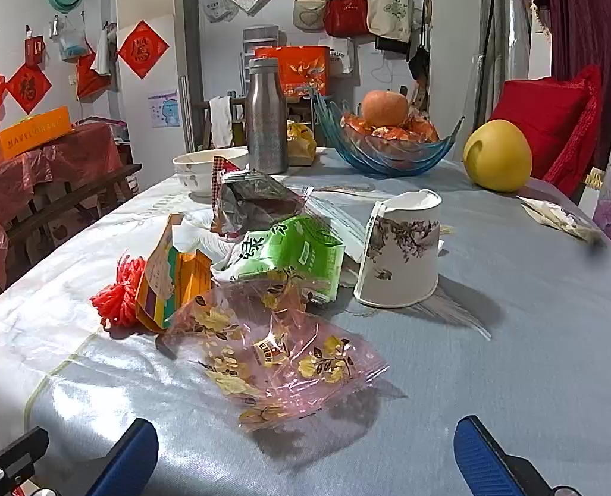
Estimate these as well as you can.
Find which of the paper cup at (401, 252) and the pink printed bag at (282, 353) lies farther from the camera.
The paper cup
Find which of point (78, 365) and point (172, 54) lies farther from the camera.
Point (172, 54)
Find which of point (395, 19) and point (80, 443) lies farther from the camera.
Point (395, 19)
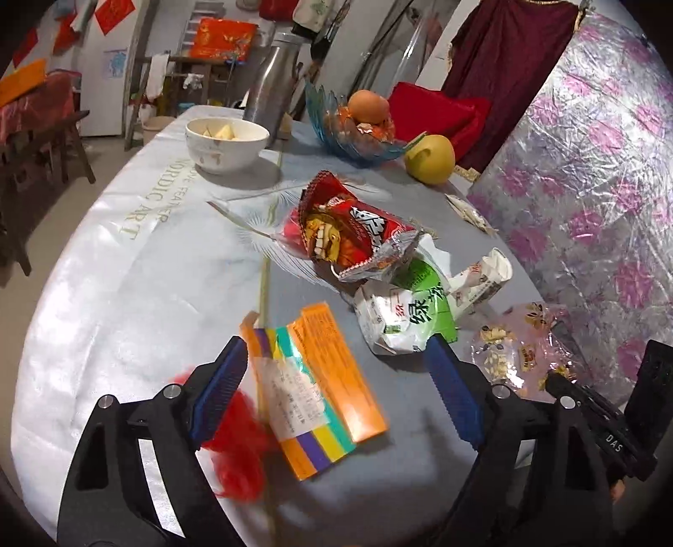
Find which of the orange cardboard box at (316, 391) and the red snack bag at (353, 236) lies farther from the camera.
The red snack bag
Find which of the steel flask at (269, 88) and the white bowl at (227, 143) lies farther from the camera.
The steel flask
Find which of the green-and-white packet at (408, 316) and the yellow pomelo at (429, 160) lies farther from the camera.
The yellow pomelo
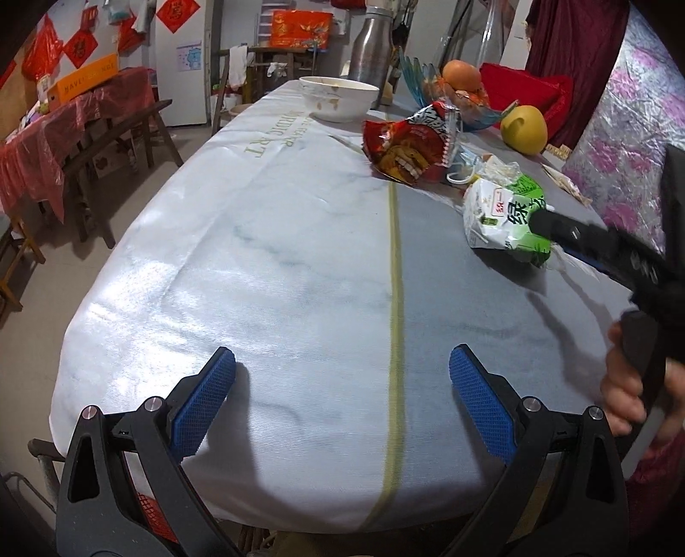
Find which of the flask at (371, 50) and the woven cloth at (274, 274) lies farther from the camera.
The flask
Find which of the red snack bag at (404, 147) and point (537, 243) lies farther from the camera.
The red snack bag at (404, 147)
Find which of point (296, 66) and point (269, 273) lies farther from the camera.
Point (296, 66)
